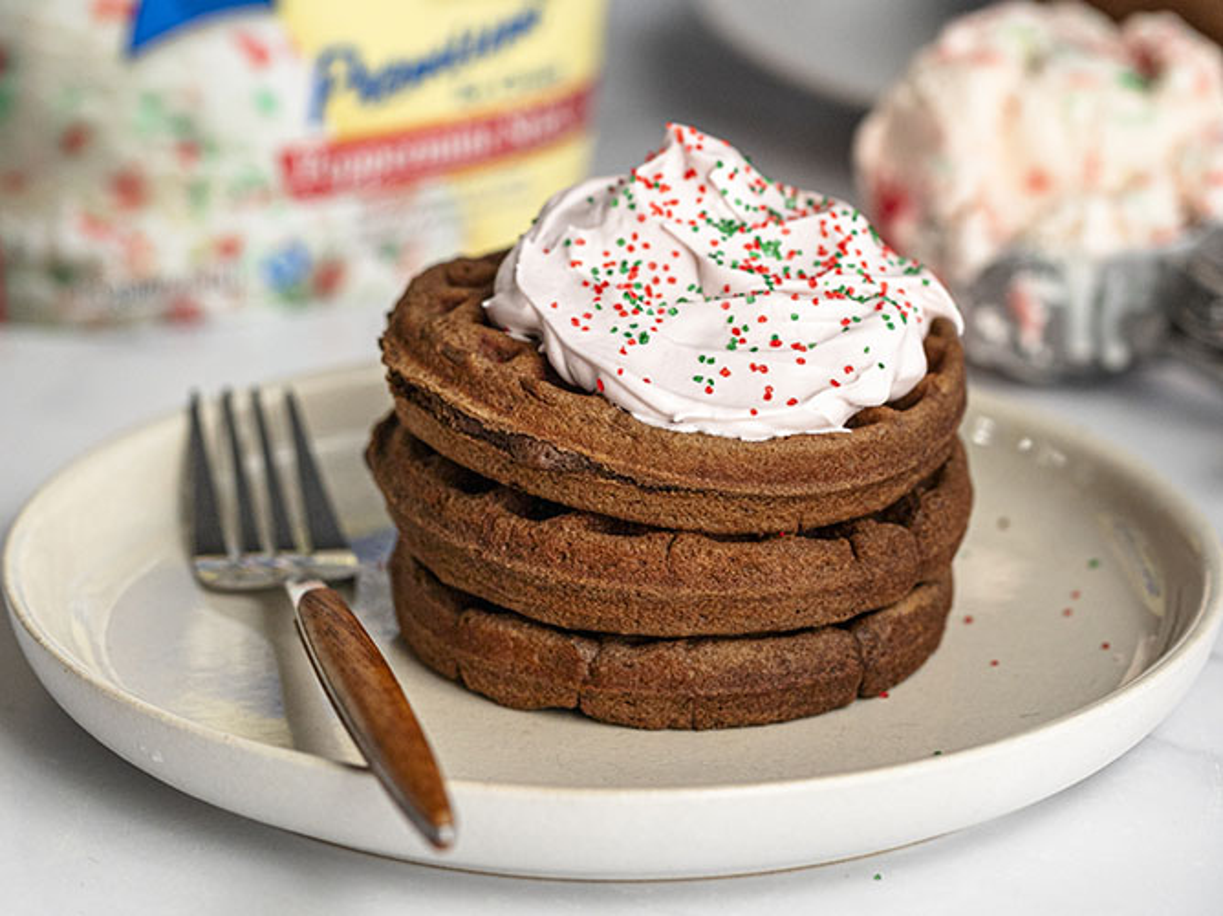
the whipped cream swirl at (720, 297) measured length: 8.0 cm
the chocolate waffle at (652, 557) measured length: 9.3 cm
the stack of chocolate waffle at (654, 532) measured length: 10.1 cm
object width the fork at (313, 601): 2.3 cm
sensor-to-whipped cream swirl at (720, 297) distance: 45.1 cm
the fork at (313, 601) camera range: 43.9 cm
